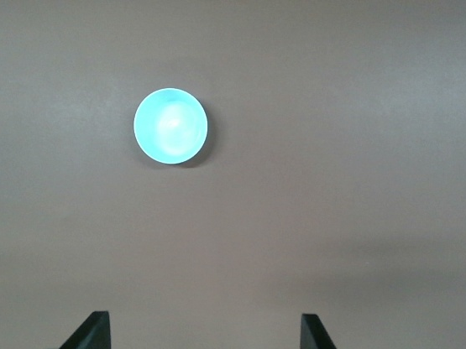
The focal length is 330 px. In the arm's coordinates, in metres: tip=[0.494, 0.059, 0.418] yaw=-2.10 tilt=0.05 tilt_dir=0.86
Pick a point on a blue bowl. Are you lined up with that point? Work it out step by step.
Blue bowl: at (170, 119)
Spot straight below the gripper: (232, 211)
Error right in the image ≈ -0.103 m
Error up in the image ≈ 0.160 m
Image right, in the arm's axes = (cos(yaw), sin(yaw)) = (cos(-2.10), sin(-2.10)) = (-0.505, -0.863)
Image up, in the arm's axes = (-sin(yaw), cos(yaw)) = (0.863, -0.505)
Move = error right × image right + error up × image up = -0.103 × (-0.505, -0.863) + 0.160 × (0.863, -0.505) = (0.190, 0.008) m
Target = tip + move = (0.494, 0.059) + (0.190, 0.008) = (0.684, 0.067) m
Length of the move = √(0.190² + 0.008²) = 0.190 m
Lined up (within 0.02 m)? 0.190 ≥ 0.02, so no
